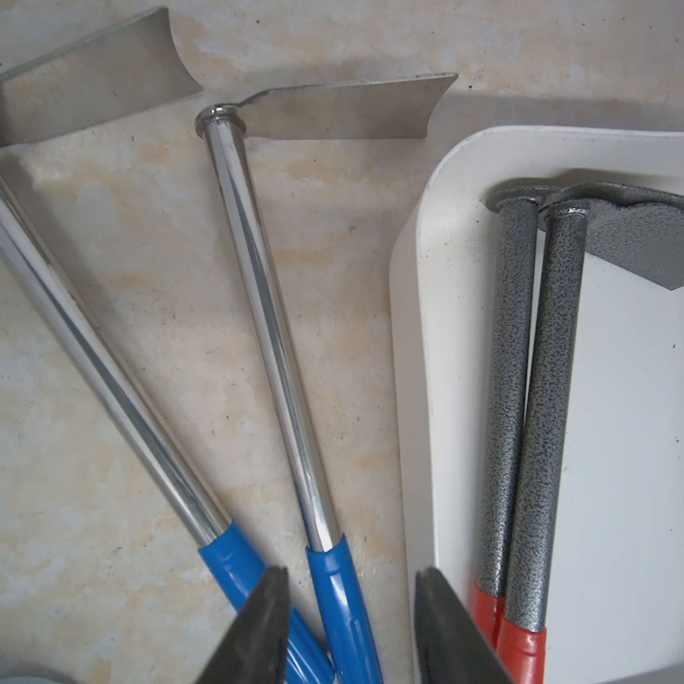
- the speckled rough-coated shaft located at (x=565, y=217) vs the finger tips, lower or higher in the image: higher
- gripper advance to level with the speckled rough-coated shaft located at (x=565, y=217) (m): 0.17
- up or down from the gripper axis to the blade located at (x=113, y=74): up
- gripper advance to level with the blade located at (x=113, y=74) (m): 0.17
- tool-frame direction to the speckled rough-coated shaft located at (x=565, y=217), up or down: up
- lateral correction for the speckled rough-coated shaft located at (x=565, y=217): right
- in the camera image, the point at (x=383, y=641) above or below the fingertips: below
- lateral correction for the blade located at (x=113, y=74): left
